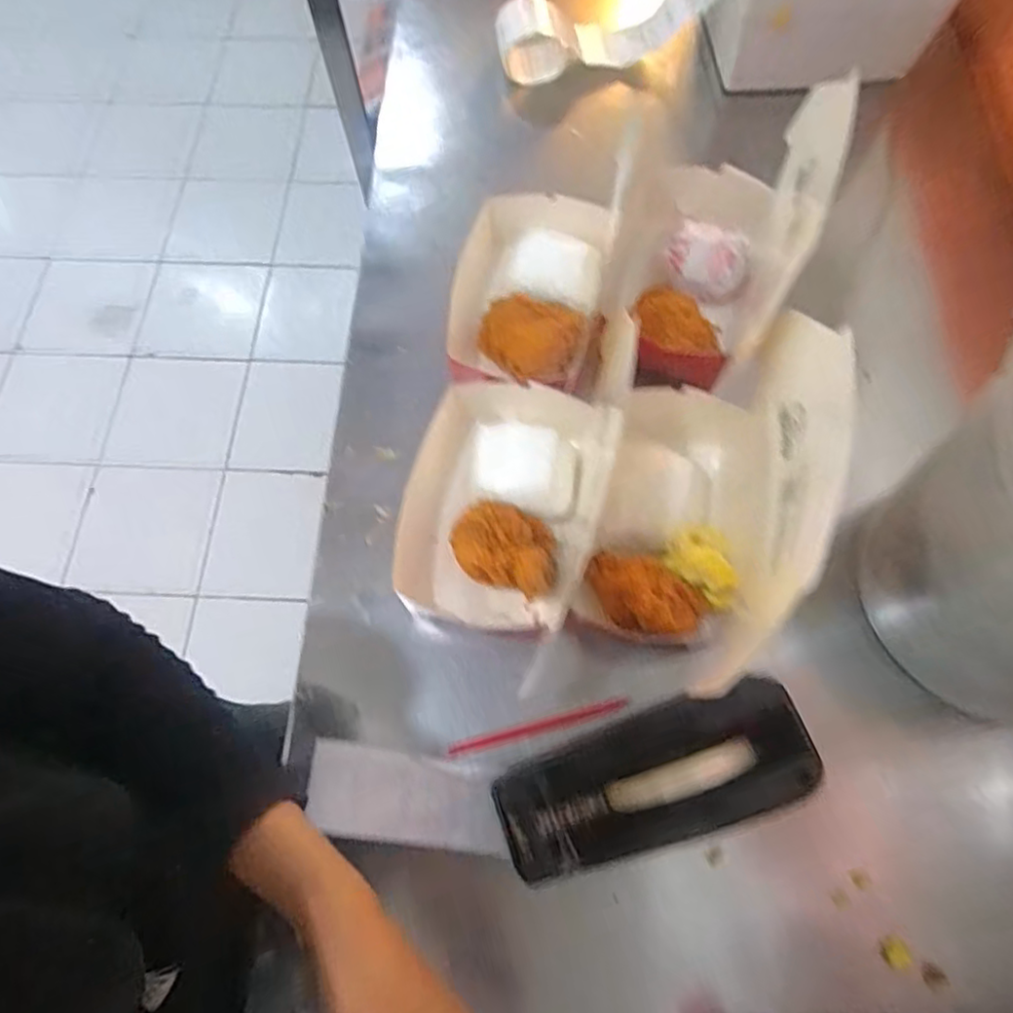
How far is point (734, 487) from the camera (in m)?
0.391
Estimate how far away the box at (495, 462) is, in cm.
50.4
